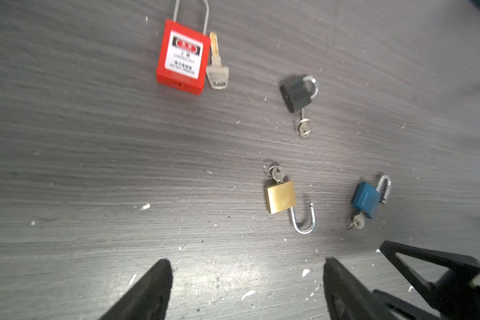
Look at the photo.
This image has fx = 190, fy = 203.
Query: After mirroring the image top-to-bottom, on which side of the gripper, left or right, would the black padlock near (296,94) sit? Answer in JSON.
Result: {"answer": "right"}
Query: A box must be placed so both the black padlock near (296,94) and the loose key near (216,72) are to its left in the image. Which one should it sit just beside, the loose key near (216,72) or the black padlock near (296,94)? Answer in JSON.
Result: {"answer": "the black padlock"}
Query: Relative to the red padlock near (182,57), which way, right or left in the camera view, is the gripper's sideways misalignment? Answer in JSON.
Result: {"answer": "right"}
